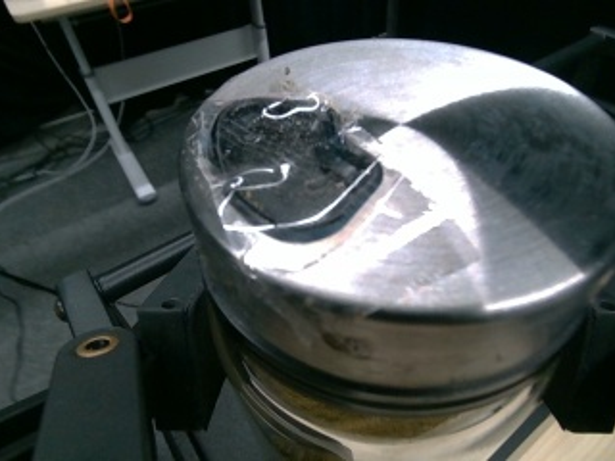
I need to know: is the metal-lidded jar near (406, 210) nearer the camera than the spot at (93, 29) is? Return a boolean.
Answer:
True
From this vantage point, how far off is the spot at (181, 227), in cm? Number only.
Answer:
151.3
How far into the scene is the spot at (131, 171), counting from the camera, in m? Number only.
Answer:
1.661
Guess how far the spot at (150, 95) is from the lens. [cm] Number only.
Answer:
195.9
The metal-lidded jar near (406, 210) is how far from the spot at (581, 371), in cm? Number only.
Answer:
4.7
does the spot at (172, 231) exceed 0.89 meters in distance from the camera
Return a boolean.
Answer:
True
